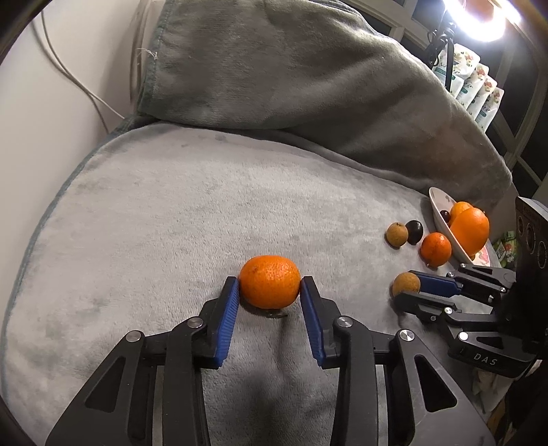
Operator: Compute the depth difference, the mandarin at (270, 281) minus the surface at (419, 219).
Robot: -142 mm
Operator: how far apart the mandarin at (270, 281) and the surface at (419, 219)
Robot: 261 mm
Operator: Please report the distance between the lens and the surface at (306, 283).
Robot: 111 mm
